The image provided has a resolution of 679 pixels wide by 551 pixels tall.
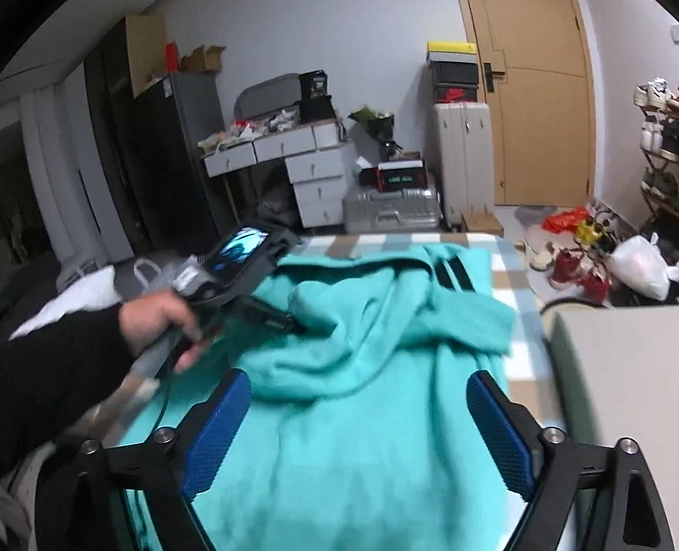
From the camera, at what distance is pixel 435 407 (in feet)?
0.887

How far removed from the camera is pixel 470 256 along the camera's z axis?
0.463m

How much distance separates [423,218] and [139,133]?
2154mm

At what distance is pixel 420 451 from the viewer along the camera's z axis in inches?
9.33

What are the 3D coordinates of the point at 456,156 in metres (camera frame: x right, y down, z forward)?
(0.565, -0.592, 1.298)

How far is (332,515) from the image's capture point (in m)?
0.195

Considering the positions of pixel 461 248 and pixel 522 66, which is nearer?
pixel 461 248

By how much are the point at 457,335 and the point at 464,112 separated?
128.1cm

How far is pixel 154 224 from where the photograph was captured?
2.179 m

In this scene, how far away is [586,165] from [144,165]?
3.262 m

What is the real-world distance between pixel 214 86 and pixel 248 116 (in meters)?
0.434

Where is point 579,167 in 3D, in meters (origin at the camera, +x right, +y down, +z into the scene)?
(1.634, -0.781, 1.455)

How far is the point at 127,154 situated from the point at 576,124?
3.363 meters

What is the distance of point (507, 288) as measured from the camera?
42.4 cm

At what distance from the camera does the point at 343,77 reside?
1649 mm

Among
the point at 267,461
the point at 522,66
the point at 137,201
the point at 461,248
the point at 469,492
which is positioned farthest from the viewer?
the point at 137,201

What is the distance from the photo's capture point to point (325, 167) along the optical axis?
62.24 inches

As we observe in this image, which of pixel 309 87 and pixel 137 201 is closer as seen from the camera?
pixel 309 87

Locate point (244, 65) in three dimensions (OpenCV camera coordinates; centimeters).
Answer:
(-72.6, -156.5, 172.5)

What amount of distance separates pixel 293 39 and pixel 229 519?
231.3 cm

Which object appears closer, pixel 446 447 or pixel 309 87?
pixel 446 447

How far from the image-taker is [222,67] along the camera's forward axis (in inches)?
69.38

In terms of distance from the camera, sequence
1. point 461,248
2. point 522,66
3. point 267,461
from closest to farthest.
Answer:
point 267,461 → point 461,248 → point 522,66
